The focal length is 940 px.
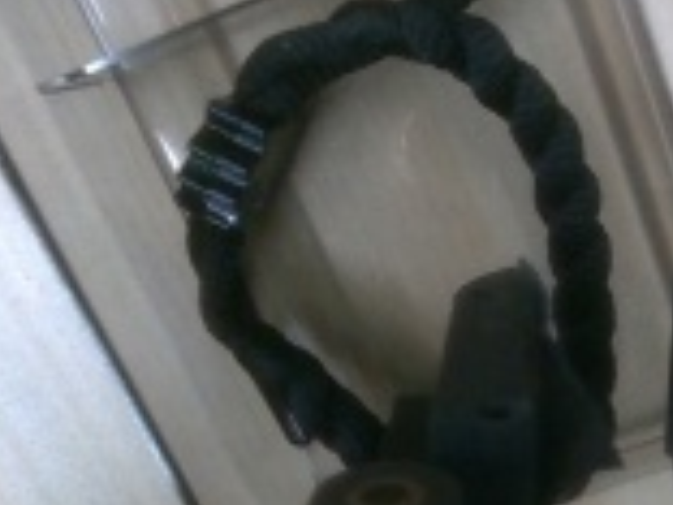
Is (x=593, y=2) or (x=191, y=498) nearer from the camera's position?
(x=593, y=2)

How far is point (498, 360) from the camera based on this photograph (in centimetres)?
8.2

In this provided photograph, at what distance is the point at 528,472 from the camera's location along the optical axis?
0.072 metres

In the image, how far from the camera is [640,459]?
0.430ft

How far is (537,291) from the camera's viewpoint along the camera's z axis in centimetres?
9.9

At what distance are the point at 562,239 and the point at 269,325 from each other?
4.8 cm

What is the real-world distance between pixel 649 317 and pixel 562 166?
0.044 metres

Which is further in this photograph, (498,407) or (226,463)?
(226,463)

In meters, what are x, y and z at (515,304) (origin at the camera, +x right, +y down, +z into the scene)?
(0.018, 0.005, 0.093)

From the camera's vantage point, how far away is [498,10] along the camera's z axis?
118 mm

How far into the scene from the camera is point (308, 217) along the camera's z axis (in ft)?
0.428

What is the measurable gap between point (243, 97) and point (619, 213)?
5.2 cm

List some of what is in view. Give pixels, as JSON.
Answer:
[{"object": "band", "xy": [243, 200]}]

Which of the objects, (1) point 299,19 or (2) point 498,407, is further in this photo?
(1) point 299,19

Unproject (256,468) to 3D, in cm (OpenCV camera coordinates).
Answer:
(-1.1, 3.2, 14.3)

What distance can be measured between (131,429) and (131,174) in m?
0.038

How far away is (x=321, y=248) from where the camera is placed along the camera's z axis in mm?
131

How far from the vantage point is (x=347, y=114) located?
0.412 ft
